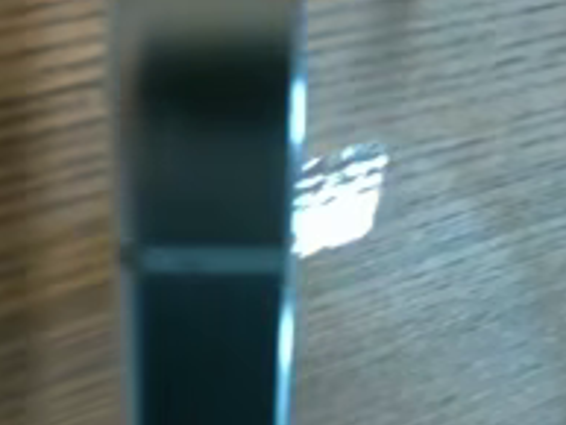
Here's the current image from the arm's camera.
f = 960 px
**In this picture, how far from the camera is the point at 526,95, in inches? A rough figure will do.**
7 in

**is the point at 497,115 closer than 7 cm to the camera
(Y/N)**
N

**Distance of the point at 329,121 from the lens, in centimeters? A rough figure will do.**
15 cm

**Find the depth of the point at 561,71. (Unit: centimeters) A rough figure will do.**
17 cm

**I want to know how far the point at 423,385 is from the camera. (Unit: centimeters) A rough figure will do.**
19 cm

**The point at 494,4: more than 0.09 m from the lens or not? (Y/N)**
Y

